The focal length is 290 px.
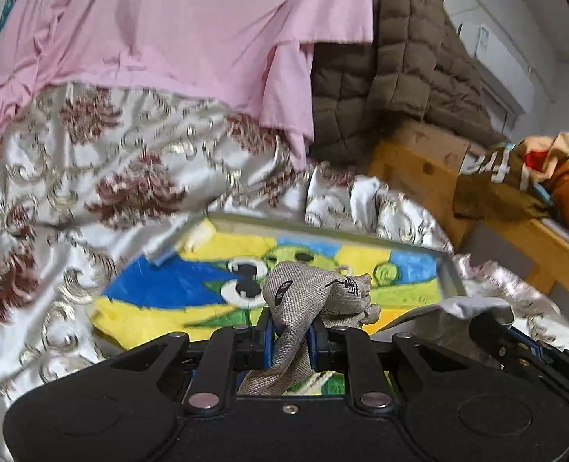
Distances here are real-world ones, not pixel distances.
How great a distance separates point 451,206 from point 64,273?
606 mm

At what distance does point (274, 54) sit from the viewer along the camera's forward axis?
664mm

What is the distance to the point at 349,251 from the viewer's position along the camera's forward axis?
38.9cm

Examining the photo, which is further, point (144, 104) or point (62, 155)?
point (144, 104)

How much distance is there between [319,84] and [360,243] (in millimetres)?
515

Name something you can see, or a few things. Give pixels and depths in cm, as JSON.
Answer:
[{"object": "tray", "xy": [451, 273], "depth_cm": 33.3}, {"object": "burlap pouch", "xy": [311, 301], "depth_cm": 13.4}]

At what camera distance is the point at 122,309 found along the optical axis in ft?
0.802

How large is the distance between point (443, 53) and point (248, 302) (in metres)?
0.829

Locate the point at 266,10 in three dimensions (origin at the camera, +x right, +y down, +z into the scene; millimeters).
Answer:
(-65, -755, 790)

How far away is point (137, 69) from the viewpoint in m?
0.590

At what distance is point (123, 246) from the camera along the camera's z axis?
1.183ft

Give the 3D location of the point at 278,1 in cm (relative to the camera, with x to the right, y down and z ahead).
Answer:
(-2.6, -79.3, 78.3)

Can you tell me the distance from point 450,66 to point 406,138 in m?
0.323

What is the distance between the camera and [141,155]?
45.8 cm

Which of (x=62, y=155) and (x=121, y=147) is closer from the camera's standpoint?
(x=62, y=155)

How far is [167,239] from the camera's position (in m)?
0.345

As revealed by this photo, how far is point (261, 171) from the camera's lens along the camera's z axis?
1.929 feet

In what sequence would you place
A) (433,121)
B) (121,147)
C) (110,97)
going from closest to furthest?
(121,147)
(110,97)
(433,121)
